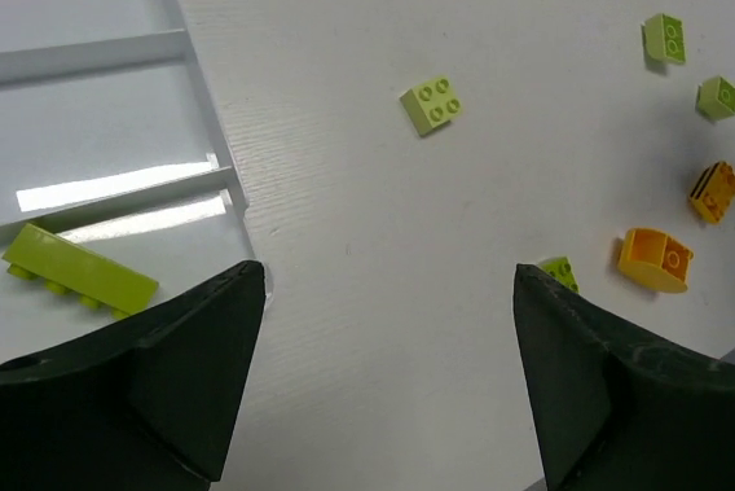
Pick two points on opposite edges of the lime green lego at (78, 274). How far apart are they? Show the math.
Physical size: about 2.0 cm
Opposite edges: (71, 291), (89, 250)
Apparent size = sqrt((89 - 71)^2 + (291 - 250)^2) = 45 px
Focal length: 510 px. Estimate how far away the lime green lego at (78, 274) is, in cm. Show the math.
Distance = focal length * physical size / apparent size = 510 * 2.0 / 45 = 22.7 cm
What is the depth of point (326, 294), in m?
0.32
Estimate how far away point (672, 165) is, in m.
0.49
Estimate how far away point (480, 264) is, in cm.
37.7
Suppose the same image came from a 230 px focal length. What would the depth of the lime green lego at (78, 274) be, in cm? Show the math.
Distance = focal length * physical size / apparent size = 230 * 2.0 / 45 = 10.2 cm
